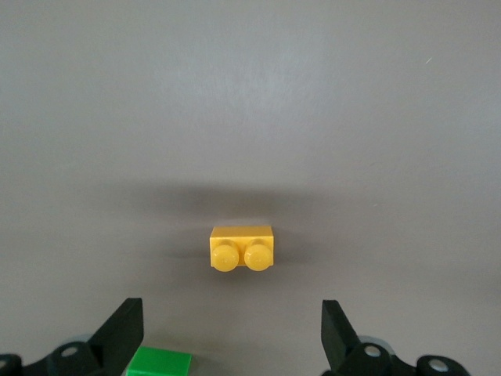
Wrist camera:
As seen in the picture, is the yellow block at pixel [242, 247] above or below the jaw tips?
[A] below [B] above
[B]
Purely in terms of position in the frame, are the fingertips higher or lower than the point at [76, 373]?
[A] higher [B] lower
[A]
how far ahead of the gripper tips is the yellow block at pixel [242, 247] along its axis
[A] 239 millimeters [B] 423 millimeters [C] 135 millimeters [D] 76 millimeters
[C]
